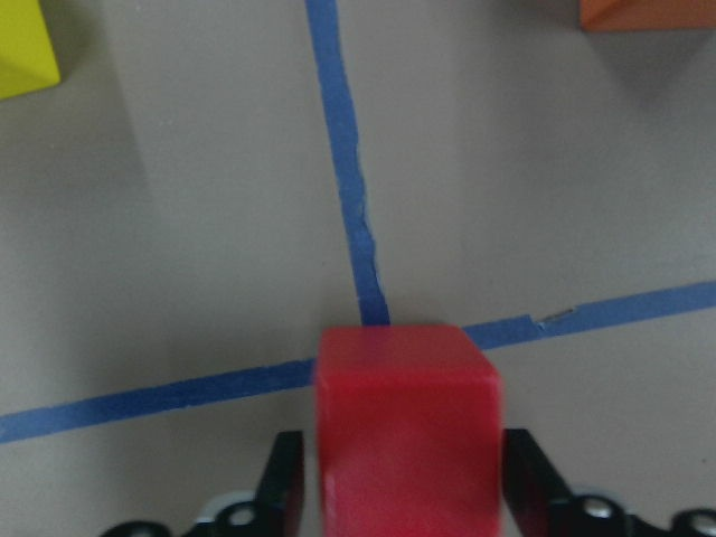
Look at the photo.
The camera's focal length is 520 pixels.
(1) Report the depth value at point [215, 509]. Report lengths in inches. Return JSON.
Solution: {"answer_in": 4.8}
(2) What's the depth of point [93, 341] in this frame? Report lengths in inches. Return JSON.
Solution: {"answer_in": 7.1}
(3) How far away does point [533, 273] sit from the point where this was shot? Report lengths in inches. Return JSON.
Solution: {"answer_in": 7.2}
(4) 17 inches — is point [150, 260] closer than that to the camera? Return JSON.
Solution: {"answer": true}
